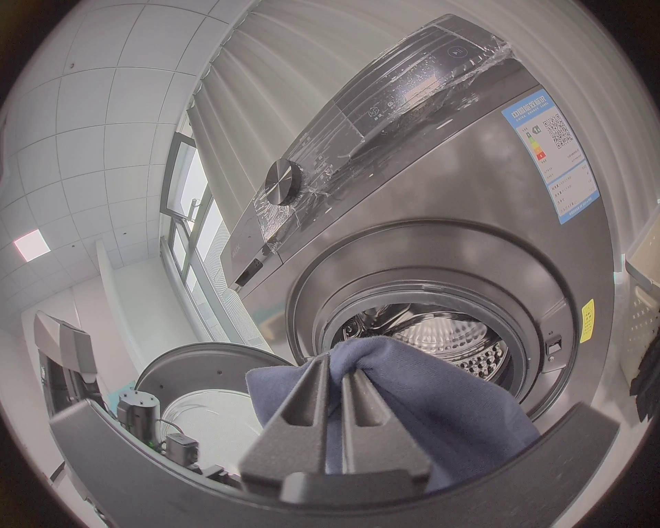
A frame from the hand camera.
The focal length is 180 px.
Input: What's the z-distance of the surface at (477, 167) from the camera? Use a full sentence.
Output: The surface at (477, 167) has a depth from the camera of 0.115 m.
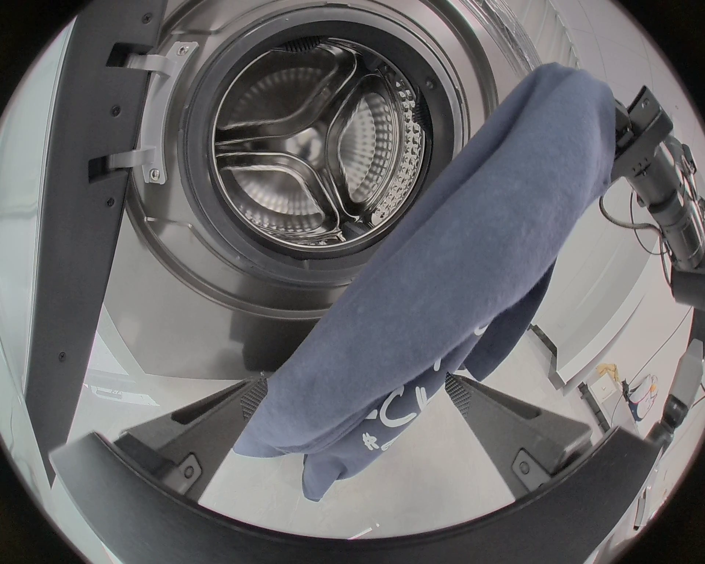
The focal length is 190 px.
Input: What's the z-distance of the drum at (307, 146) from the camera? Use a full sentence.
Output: The drum at (307, 146) has a depth from the camera of 0.386 m.
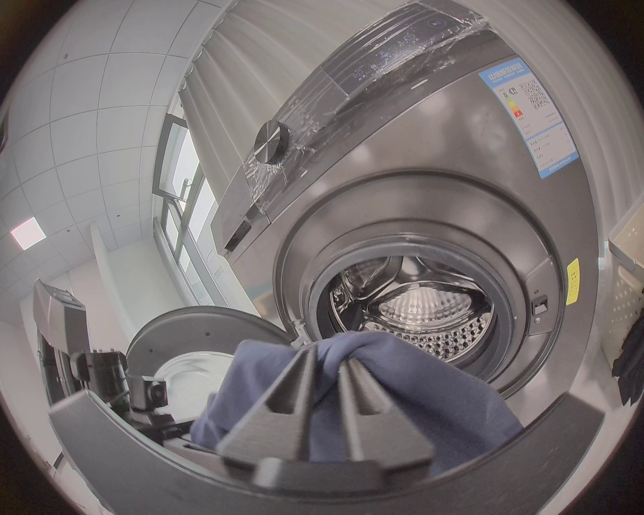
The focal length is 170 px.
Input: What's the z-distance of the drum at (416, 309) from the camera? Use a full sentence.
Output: The drum at (416, 309) has a depth from the camera of 0.510 m.
